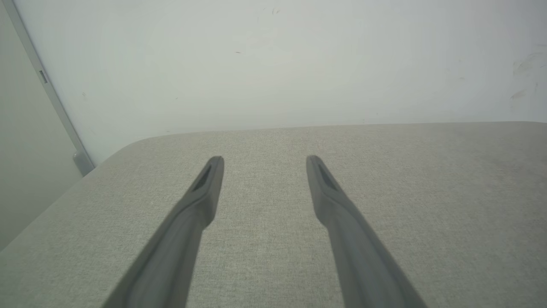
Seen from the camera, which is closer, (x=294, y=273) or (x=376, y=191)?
(x=294, y=273)

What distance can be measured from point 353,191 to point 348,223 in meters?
0.23

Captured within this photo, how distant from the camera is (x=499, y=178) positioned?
286mm

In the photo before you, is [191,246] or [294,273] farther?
[294,273]

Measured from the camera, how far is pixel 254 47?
1.875ft

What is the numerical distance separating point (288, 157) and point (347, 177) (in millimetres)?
105

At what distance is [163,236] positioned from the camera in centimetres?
6.4

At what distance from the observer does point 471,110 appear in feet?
2.08

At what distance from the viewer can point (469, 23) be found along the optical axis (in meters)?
0.52

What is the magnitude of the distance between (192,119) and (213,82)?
147 millimetres

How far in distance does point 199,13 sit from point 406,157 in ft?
1.93

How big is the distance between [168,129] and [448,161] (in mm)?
744

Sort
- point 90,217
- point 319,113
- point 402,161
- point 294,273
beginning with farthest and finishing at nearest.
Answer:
point 319,113
point 402,161
point 90,217
point 294,273

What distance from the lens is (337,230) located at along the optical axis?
0.07 meters

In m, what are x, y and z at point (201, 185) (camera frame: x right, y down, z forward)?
(-0.031, 0.016, 0.088)

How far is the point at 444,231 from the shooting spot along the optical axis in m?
0.22

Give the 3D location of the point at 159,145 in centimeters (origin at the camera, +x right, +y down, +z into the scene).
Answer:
(-25.6, -0.4, 46.4)

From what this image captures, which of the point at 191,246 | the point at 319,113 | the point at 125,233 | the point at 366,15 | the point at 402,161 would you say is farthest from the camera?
the point at 319,113

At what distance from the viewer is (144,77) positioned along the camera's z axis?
62.0cm

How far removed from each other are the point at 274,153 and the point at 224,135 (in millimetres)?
160

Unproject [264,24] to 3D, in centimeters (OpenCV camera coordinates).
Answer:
(-2.4, -32.5, 54.5)

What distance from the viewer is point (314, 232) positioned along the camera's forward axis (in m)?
0.23

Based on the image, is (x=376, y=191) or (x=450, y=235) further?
(x=376, y=191)
